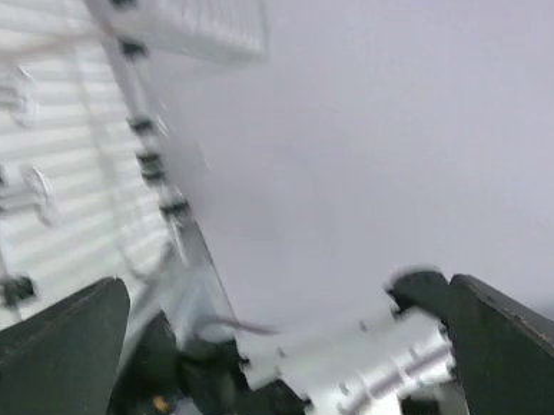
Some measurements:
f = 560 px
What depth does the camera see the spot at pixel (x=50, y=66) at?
63.2 centimeters.

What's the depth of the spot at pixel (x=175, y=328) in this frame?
80.9 centimeters.

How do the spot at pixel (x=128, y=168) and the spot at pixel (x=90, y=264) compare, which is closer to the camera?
The spot at pixel (x=90, y=264).

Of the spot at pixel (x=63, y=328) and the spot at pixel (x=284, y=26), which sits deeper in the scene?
The spot at pixel (x=284, y=26).

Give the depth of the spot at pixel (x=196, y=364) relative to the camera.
65.4 centimeters.

